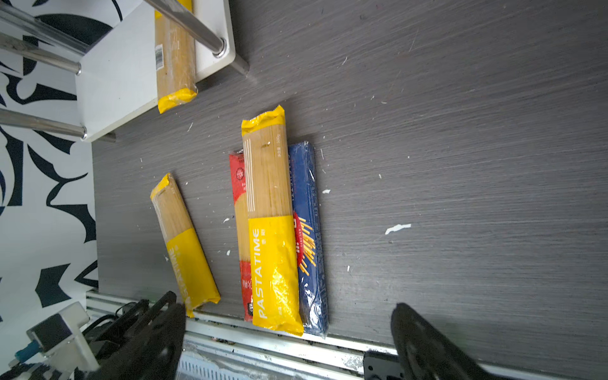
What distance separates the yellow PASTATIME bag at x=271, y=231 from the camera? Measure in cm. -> 32.1 cm, roughly.
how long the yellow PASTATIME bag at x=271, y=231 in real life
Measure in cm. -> It comes to about 16.2 cm.
